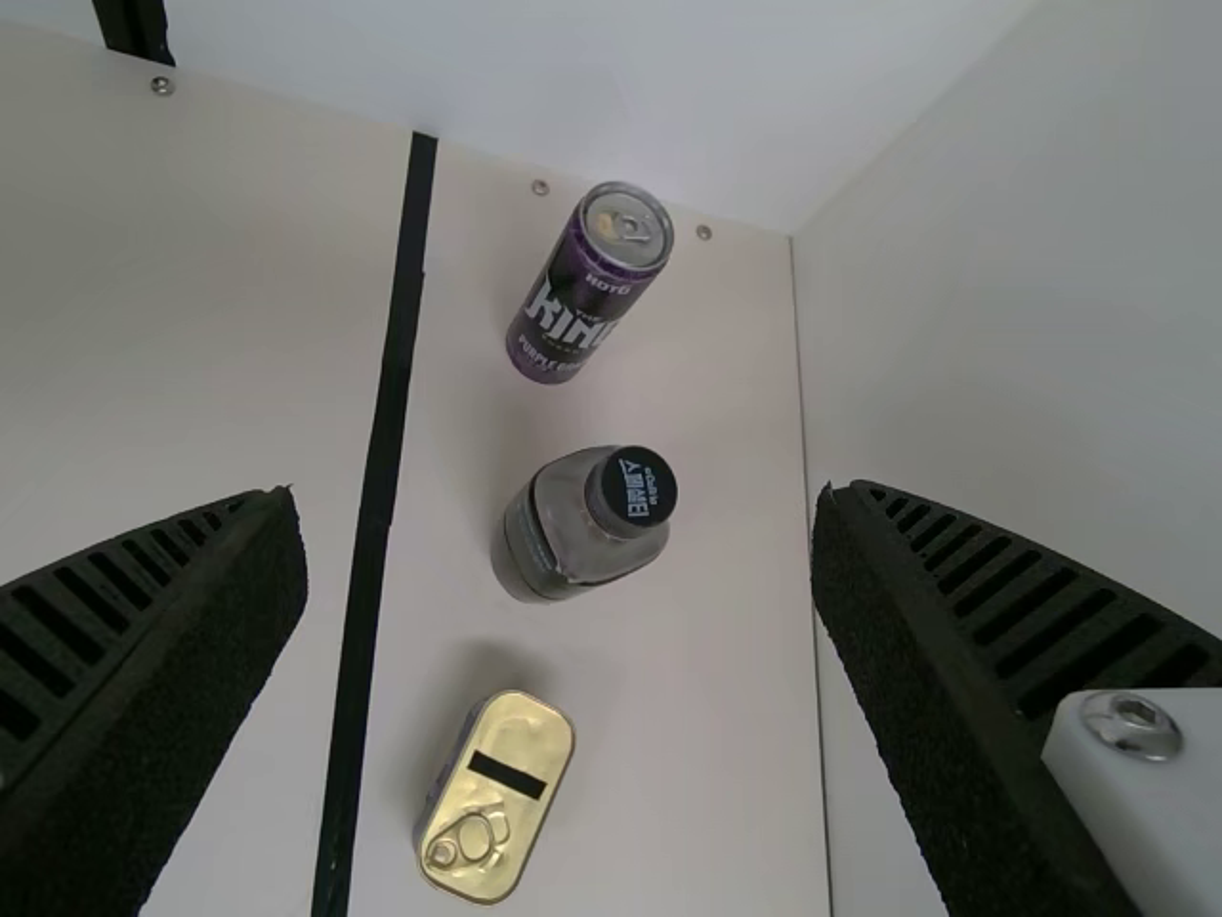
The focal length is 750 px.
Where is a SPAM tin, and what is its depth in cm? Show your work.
Position in the image: (497, 795)
Edges: (443, 774), (545, 817)
Apparent size = √((545 - 443)² + (817 - 774)²) = 111 px
Real size ≈ 5.8 cm
Depth = focal length × real size / apparent size = 750 × 5.8 / 111 = 39.2 cm
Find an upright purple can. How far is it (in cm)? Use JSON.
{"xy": [573, 306], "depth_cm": 42.8}
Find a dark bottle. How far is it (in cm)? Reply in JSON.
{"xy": [566, 537], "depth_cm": 35.8}
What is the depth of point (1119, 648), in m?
0.070
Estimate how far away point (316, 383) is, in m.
0.463
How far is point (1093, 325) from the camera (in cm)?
37.5
